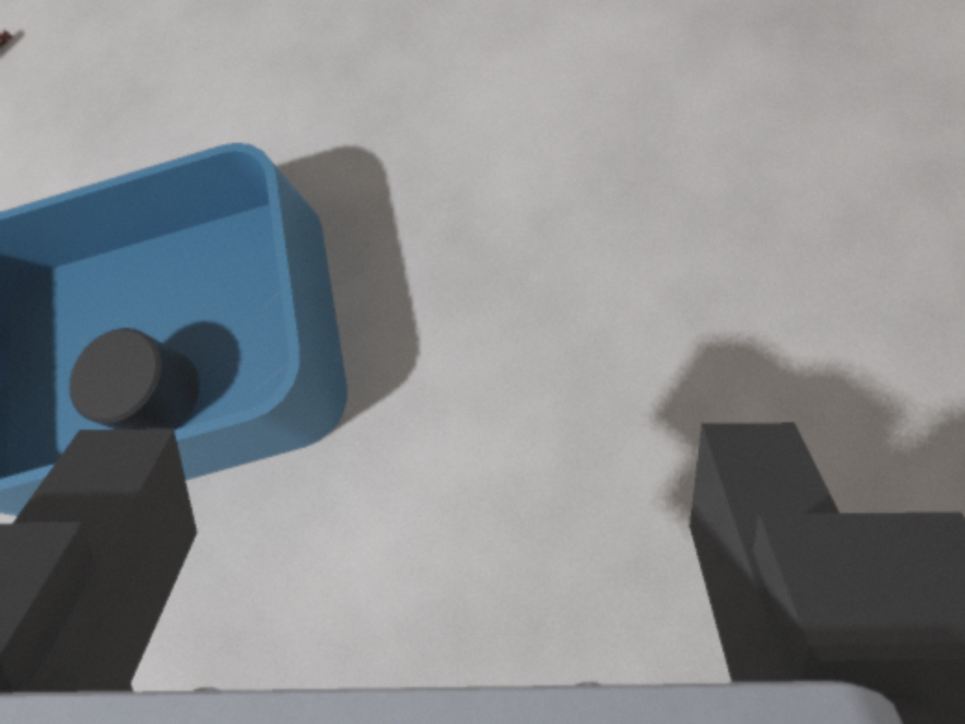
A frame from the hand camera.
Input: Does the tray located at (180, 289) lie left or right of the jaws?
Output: To reach the tray located at (180, 289), the hand has to go left.
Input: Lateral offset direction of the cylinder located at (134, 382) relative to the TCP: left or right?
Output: For alignment with the cylinder located at (134, 382), the direction of travel is left.
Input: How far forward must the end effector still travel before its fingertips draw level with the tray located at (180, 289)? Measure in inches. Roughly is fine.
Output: Along the gripper's pointing direction, the tray located at (180, 289) lies ahead of the fingertips by 6 inches.
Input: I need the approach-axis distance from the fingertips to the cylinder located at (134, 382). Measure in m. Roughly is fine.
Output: Along the tool axis, the cylinder located at (134, 382) sits beyond the tool tip by 0.10 metres.
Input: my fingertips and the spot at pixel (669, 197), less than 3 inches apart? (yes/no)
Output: no
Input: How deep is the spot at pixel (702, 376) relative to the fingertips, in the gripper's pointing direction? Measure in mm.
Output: Along the gripper's pointing direction, the spot at pixel (702, 376) lies ahead of the fingertips by 101 millimetres.
